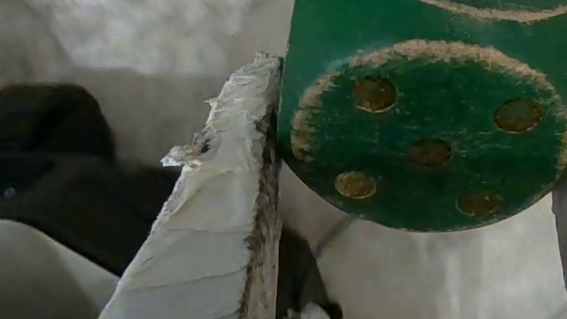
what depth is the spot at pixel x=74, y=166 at Approx. 0.409 m.
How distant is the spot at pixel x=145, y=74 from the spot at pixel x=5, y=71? Approx. 0.142 m.
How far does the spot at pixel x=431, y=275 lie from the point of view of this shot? Approx. 0.604 m.
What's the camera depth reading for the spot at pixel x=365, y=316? Approx. 0.642 m.
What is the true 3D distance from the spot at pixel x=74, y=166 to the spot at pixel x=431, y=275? Approx. 0.377 m.
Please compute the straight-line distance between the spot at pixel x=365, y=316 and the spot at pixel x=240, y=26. Approx. 0.346 m.
